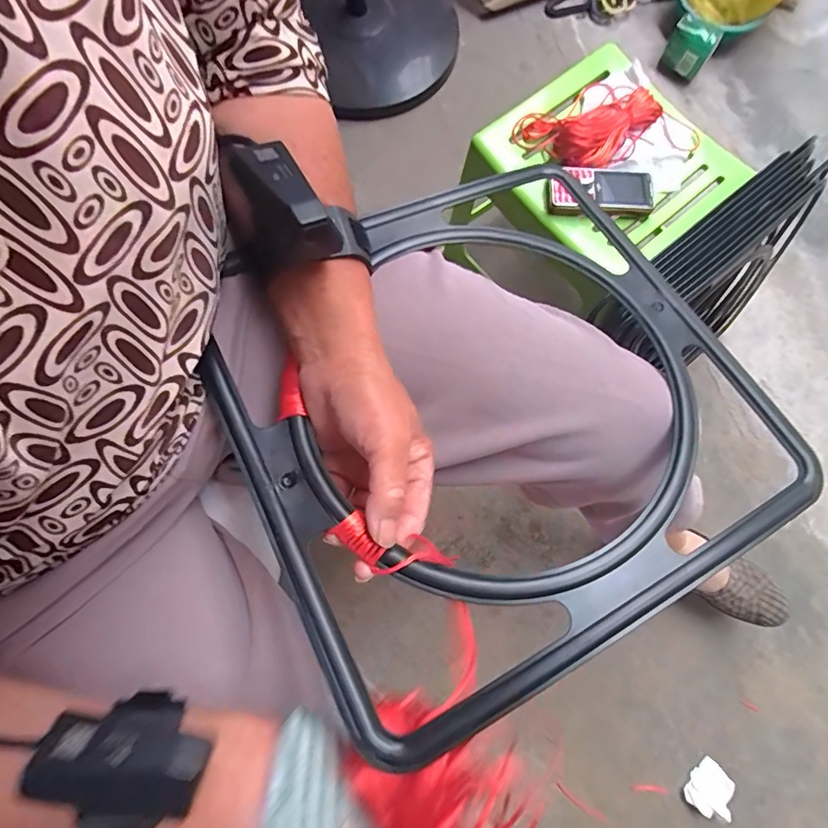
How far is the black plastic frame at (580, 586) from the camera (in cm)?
31.6
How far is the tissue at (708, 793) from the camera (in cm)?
67.5
